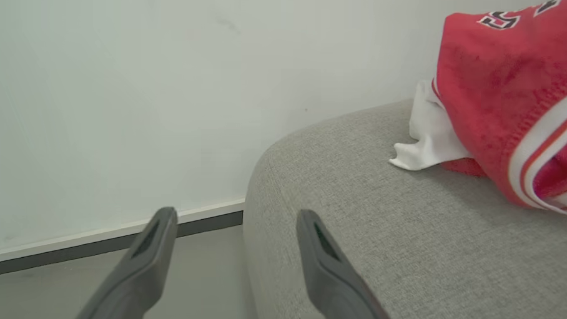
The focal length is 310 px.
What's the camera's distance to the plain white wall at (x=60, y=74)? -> 18.2 inches.
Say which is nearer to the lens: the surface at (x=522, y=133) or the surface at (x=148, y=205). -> The surface at (x=522, y=133).
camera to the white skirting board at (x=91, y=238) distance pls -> 23.9 inches.
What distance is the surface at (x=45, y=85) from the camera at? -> 18.3 inches.
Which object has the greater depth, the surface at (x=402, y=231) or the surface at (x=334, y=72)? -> The surface at (x=334, y=72).
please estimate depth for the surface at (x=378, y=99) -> 25.2 inches.
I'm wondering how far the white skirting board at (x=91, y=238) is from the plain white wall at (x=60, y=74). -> 13.8 inches.
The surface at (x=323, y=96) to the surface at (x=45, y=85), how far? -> 19.1 inches.
